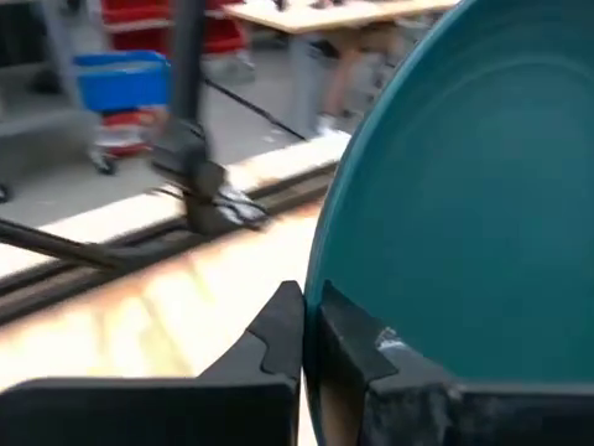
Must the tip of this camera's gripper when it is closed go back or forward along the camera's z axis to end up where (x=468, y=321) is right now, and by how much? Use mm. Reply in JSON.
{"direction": "forward", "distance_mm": 34}

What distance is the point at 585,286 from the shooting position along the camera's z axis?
6.30 inches

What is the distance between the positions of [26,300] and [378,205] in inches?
20.17

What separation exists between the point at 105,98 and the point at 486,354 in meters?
2.383

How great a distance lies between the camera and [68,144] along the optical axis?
250.3cm

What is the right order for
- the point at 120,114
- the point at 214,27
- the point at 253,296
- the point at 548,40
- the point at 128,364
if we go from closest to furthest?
the point at 548,40 → the point at 128,364 → the point at 253,296 → the point at 120,114 → the point at 214,27

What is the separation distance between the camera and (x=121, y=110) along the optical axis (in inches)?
88.17

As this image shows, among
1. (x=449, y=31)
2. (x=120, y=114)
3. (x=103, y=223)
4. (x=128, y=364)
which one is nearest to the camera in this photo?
(x=449, y=31)

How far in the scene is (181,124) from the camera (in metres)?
0.492

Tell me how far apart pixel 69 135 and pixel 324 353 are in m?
3.025

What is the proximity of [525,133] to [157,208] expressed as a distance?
0.595 metres

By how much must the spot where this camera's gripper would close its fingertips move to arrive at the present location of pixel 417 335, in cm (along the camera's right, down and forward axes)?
(3.8, 1.9, 2.7)

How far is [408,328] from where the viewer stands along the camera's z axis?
134mm

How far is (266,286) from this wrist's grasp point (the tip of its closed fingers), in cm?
41.3

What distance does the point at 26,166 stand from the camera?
7.410 feet

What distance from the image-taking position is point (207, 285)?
20.30 inches

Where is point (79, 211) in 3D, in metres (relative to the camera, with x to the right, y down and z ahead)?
(-1.096, -0.059, 1.931)

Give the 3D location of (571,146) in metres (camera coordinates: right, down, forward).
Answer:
(0.093, -0.026, 0.143)

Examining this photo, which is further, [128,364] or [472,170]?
[128,364]

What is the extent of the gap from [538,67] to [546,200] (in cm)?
4.4

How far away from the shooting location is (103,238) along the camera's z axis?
0.585 metres

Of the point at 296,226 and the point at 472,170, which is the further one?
the point at 296,226

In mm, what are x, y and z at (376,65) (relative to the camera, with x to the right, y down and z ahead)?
(672, -1344, 3461)

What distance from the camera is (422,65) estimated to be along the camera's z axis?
4.12 inches

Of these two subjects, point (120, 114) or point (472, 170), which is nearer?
point (472, 170)

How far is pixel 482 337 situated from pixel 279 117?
2.855 meters

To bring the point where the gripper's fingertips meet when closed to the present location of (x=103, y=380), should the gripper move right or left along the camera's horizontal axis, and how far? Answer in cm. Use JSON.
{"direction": "left", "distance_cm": 1.9}
